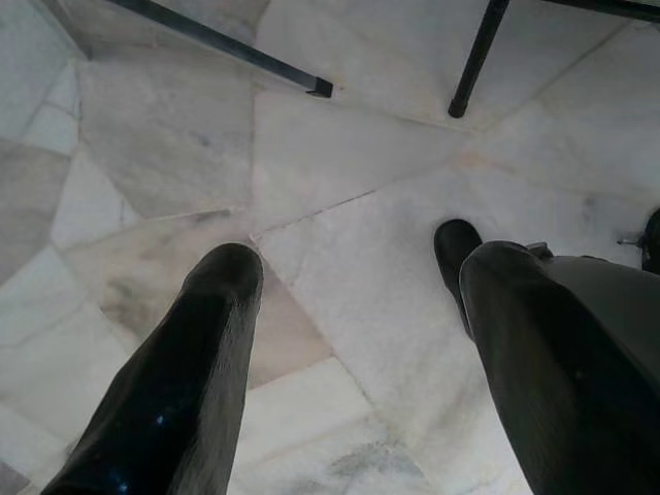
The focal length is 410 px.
Along the camera's viewing axis, the marble floor at [340, 134] is 0.591 m out.
Between the point at [232, 444] and the point at [279, 73], the one more in the foreground is the point at [232, 444].
The distance between the lens and the point at [47, 467] is 0.725 m.
The point at [91, 256] has a depth from the camera of 0.663 m.
